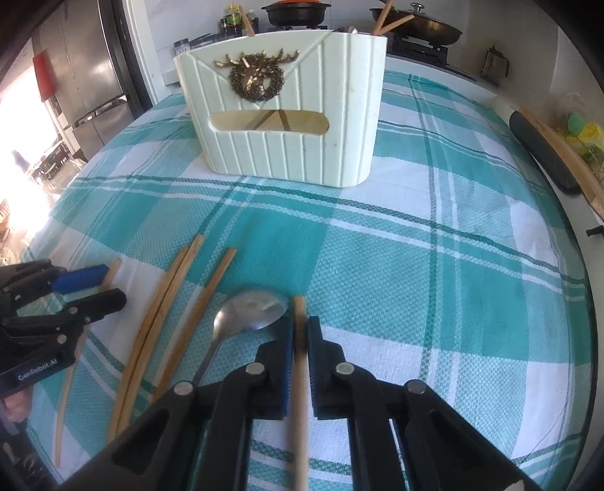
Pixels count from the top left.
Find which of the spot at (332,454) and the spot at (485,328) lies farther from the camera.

The spot at (485,328)

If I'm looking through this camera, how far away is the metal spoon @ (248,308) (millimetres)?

126 millimetres

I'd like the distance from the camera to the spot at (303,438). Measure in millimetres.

95 millimetres

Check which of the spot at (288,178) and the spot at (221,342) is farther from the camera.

The spot at (288,178)

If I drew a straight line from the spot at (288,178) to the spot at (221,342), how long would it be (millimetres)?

140 millimetres

